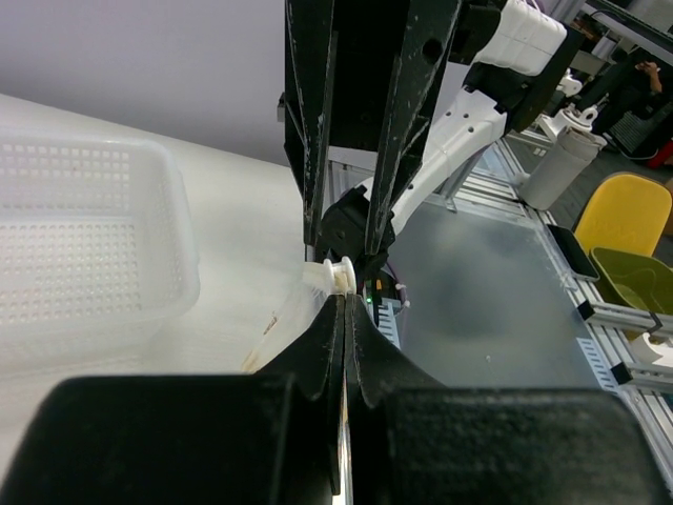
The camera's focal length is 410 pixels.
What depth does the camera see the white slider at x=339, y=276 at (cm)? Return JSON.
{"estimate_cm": 15.3}
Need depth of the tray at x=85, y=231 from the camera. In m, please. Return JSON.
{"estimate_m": 0.503}
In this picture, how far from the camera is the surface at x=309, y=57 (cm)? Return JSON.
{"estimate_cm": 16.0}
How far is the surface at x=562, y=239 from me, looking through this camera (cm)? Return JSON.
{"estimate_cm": 89.2}
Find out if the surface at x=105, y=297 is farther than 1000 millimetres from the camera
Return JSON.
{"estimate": false}
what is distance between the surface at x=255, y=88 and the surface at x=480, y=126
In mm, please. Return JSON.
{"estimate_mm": 397}
